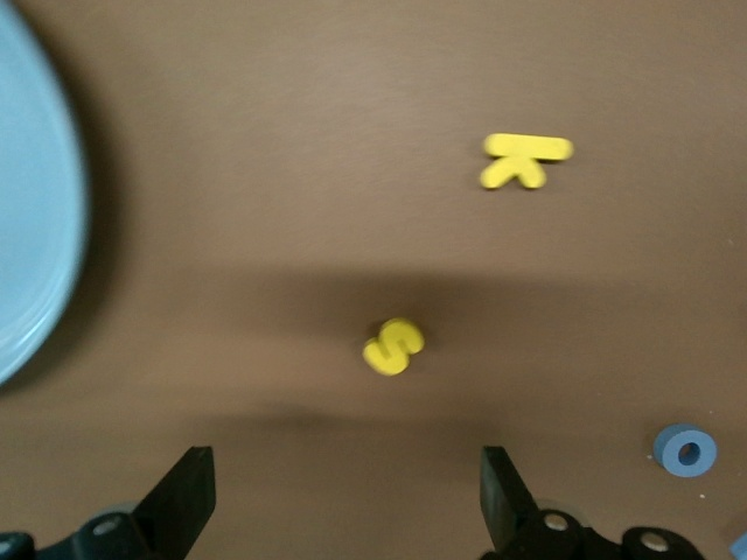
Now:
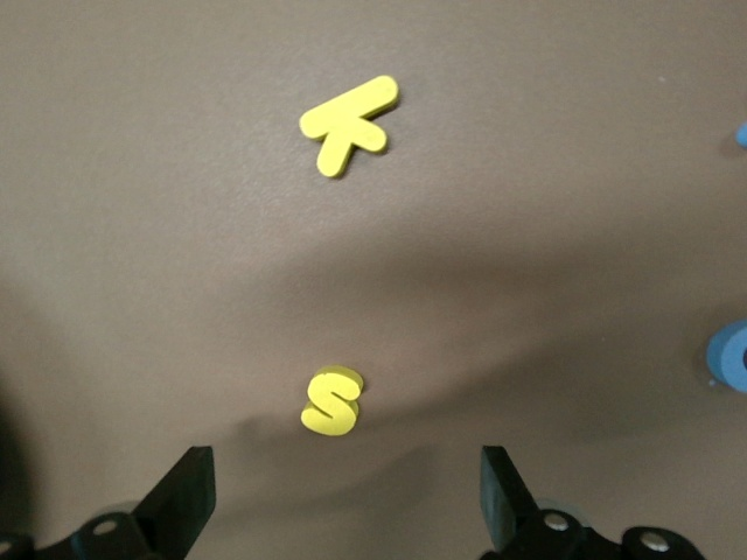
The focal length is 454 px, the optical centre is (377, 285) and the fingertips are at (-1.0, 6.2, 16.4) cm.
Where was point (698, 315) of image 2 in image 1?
[669, 407]
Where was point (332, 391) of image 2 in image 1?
[400, 339]
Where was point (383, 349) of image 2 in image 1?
[450, 327]
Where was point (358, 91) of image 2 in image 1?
[542, 140]
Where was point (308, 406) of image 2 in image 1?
[373, 342]
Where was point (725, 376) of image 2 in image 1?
[663, 456]
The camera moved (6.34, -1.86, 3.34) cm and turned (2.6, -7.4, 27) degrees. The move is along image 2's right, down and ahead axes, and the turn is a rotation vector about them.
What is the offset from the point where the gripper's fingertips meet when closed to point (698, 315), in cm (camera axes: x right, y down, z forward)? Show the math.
In image 1: (669, 407)
Lens distortion: small
With the camera's turn undone = (669, 407) rotated by (-2.6, 7.4, -27) degrees = (793, 265)
Shift in x = 793 - 698 = 95 px
Pixels from centre = 793 - 377 = 416 px
Depth = (focal length * move right - pixels from centre * move ahead) / shift = (454 * 6.34 - 416 * 3.34) / 95 = (2878.36 - 1389.44) / 95 = 1488.92 / 95 = 15.7 cm
Right of the camera ≈ 11.3 cm
Down from the camera ≈ 1.1 cm
From the fingertips = (right, down, depth) - fingertips = (11.3, 1.1, 15.7) - (-1.0, 6.2, 16.4) = (12.3, -5.1, -0.7) cm
Between the fingers? no
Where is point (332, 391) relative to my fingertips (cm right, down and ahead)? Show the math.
In image 1: (400, 339)
Lens distortion: small
With the camera's turn undone = (400, 339) rotated by (-2.6, 7.4, -27) degrees = (485, 330)
Shift in x = 485 - 332 = 153 px
Pixels from centre = 485 - 377 = 108 px
Depth = (focal length * move right - pixels from centre * move ahead) / shift = (454 * 6.34 - 108 * 3.34) / 153 = (2878.36 - 360.72) / 153 = 2517.64 / 153 = 16.5 cm
Right of the camera = (x - centre x) * depth / focal length = (332 - 377) * 16.5 / 454 = -1.6 cm
Down from the camera = (y - centre y) * depth / focal length = (391 - 285) * 16.5 / 454 = 3.9 cm
From the fingertips = (right, down, depth) - fingertips = (-1.6, 3.9, 16.5) - (-1.0, 6.2, 16.4) = (-0.6, -2.3, 0.1) cm
Between the fingers? no
